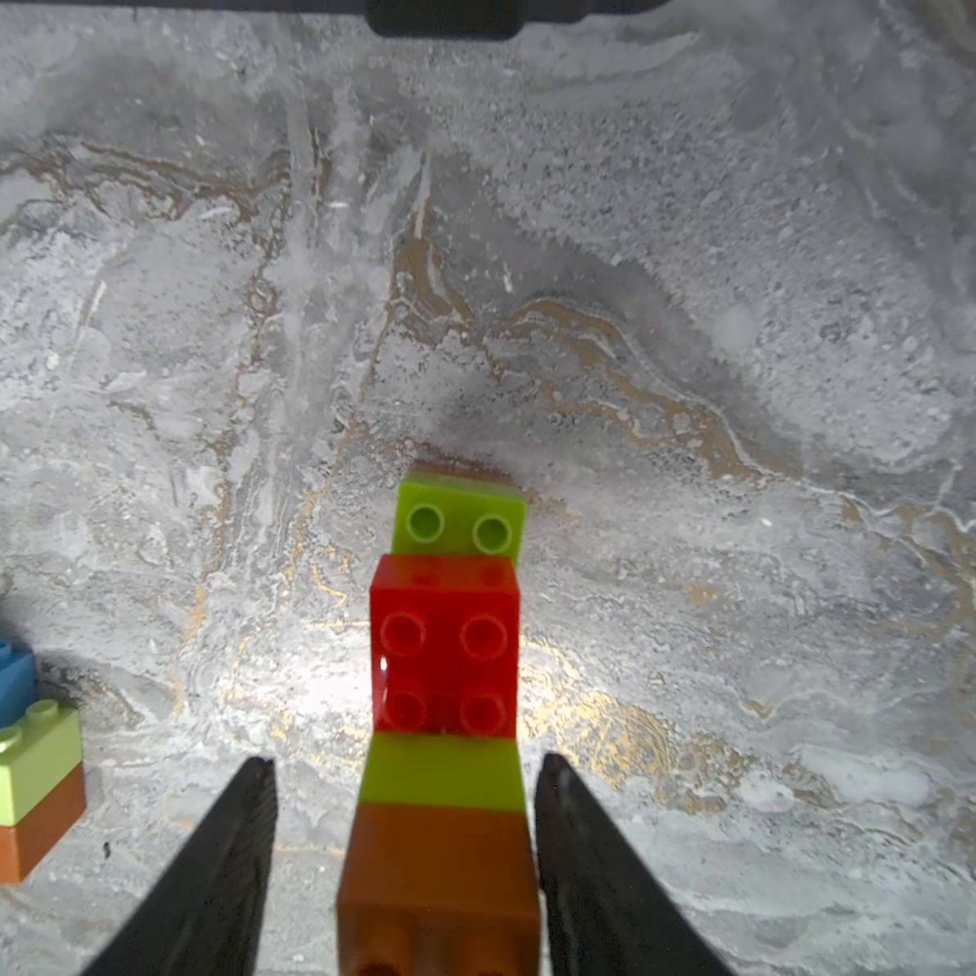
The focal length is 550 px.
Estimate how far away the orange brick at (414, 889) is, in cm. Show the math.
True size ≈ 2.9 cm
Edges: (339, 889), (537, 889)
Size in pixels = 537 − 339 = 198 px
Distance = focal length × true size / size in pixels = 550 × 2.9 / 198 = 8.1 cm
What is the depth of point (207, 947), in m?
0.066
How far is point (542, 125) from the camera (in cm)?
15.7
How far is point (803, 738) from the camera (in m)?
0.171
